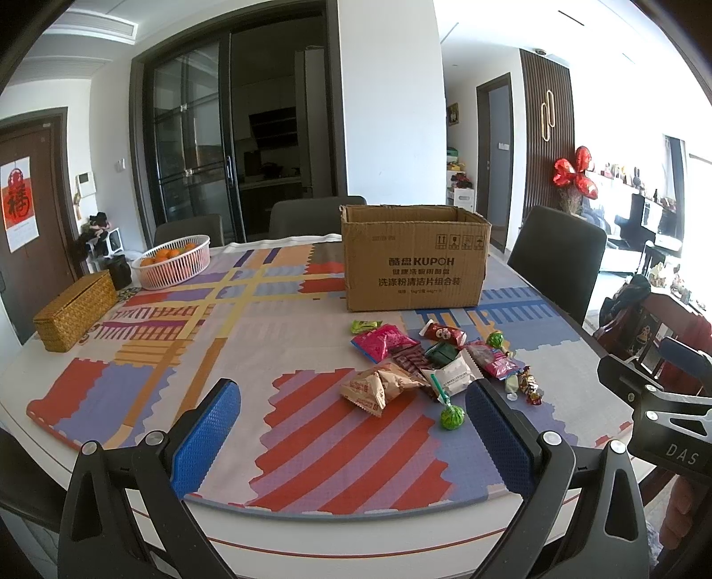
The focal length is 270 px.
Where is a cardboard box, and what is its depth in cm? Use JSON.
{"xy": [409, 256], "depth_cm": 39.1}
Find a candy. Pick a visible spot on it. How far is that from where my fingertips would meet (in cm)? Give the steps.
Where the fingertips would meet: pixel (352, 374), depth ≈ 13.1 cm
Candy: pixel (434, 330), depth ≈ 36.6 cm
Forward = object depth - fingertip depth = 36.6 - 13.1 = 23.5 cm
Right of the fingertips ≈ 11.3 cm
Down from the fingertips ≈ 0.3 cm
Total distance = √(forward² + right² + down²) = √(23.5² + 11.3² + 0.3²) = 26.1 cm
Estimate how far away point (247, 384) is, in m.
0.31
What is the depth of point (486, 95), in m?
2.48
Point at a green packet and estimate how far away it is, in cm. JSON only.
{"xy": [359, 326], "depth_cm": 39.5}
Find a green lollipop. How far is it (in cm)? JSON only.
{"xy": [453, 415], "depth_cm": 23.6}
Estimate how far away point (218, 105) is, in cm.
126.3
